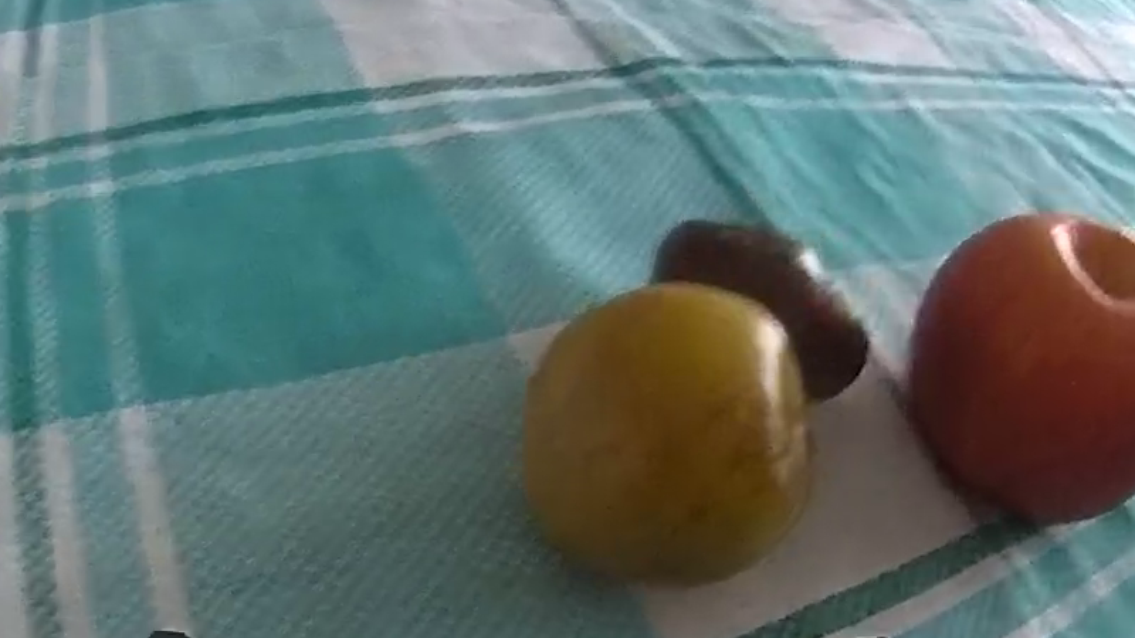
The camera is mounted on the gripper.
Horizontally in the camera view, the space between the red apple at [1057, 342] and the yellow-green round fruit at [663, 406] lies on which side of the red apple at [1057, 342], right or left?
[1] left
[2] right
[1]
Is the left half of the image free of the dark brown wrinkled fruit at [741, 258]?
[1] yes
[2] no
[1]
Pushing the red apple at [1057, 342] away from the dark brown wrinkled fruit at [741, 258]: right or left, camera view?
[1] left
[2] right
[2]
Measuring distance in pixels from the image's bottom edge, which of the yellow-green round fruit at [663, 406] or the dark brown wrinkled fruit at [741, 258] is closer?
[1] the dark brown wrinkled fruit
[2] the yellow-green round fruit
[2]
